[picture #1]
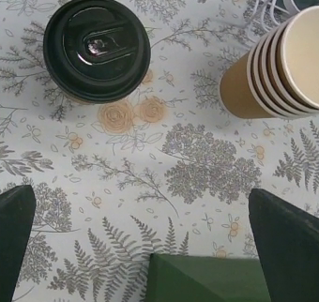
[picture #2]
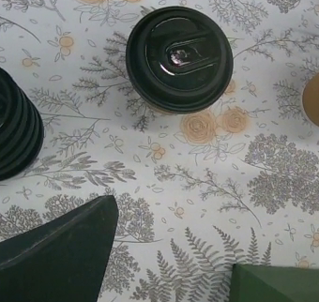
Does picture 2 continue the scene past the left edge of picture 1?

Yes.

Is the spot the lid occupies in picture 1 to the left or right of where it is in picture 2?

Left.

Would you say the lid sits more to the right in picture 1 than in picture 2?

No.

